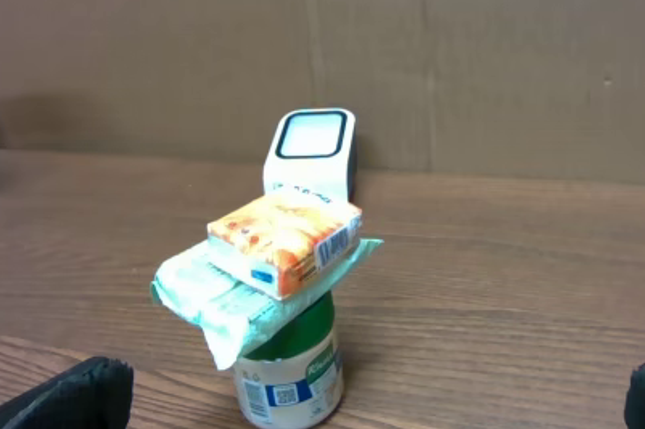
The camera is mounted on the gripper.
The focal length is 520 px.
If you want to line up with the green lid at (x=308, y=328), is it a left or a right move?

Left

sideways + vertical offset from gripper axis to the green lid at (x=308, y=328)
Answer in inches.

1.6 in left, 4.6 in down

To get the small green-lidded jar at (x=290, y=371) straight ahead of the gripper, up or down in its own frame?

Down

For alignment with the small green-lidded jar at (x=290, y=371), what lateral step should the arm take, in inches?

2.0 in left

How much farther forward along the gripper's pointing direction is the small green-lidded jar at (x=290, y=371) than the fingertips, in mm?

151 mm

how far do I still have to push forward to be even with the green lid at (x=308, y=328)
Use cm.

16.0 cm

